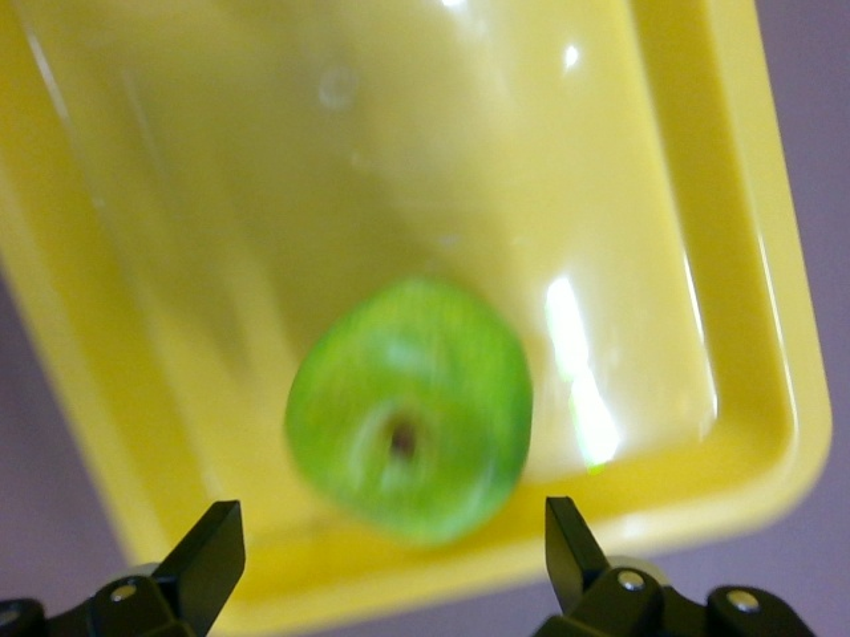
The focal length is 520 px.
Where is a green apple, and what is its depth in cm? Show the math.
Position in the image: (408, 427)
Opposite edges: (310, 350), (524, 463)
Span in the image = √((524 − 310)² + (463 − 350)²) = 242 px
Real span ≈ 6.9 cm
Depth = focal length × real span ÷ span in the image = 520 × 6.9 ÷ 242 = 14.8 cm
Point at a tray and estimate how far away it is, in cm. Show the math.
Position in the image: (226, 169)
Opposite edges: (25, 316), (812, 316)
Span in the image = 812 − 25 = 787 px
Real span ≈ 27.9 cm
Depth = focal length × real span ÷ span in the image = 520 × 27.9 ÷ 787 = 18.4 cm
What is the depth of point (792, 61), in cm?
18.1
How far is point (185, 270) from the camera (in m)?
0.207
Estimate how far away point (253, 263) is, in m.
0.204
